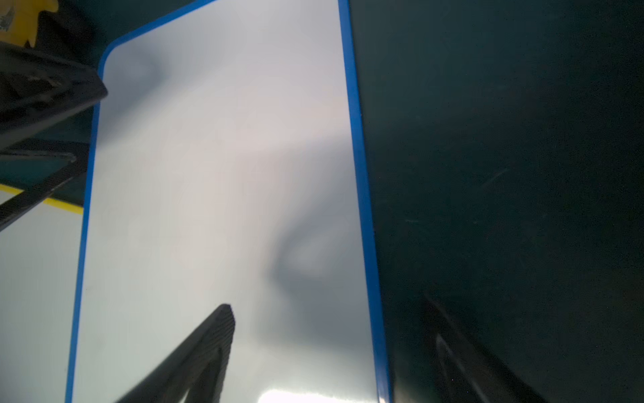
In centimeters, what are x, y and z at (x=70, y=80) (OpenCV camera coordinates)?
(-12.3, -5.0, 11.0)

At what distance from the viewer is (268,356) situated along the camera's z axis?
0.118m

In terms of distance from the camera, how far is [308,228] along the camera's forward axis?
0.392 ft

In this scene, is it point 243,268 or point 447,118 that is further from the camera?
point 243,268

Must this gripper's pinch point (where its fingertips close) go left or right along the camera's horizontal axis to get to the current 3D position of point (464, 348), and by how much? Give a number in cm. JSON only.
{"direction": "right", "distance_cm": 4.5}

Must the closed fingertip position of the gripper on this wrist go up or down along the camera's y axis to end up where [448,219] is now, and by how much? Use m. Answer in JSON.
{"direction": "up", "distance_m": 0.039}

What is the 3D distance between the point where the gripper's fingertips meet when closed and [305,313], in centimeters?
2.3

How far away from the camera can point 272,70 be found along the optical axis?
137 mm

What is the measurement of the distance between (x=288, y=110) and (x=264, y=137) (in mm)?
20

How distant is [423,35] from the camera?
0.371ft

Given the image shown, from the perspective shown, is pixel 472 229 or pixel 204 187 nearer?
pixel 472 229

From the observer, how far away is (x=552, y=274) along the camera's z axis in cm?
8.5

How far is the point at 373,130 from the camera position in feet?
0.378

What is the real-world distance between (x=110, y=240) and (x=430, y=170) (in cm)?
21.7

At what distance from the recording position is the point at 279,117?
0.432ft

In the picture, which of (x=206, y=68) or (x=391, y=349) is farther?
(x=206, y=68)

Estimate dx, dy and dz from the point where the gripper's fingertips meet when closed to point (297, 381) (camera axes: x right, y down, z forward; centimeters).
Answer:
(-1.3, 3.7, 1.7)

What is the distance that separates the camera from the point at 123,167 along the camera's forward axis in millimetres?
169

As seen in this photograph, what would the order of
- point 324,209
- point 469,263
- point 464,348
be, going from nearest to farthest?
point 464,348 → point 469,263 → point 324,209

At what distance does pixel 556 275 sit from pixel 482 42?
0.315 ft

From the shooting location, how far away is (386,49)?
11.8 cm

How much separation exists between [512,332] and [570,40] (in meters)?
0.112

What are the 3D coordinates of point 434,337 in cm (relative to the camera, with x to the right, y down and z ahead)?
(4.7, 5.6, 9.3)

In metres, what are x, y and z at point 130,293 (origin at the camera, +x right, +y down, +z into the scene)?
(-0.128, 0.063, 0.151)

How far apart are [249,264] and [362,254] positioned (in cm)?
6.4

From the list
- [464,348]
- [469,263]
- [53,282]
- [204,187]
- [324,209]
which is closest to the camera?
[464,348]

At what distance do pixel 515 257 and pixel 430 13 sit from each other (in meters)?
0.112
